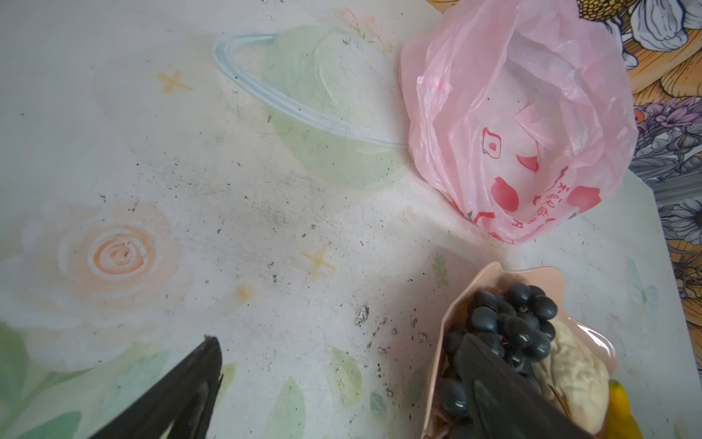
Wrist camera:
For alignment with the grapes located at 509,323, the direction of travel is right.
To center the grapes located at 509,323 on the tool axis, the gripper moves 14 centimetres to the right and 8 centimetres down.
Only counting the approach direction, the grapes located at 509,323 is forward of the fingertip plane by 8 centimetres.
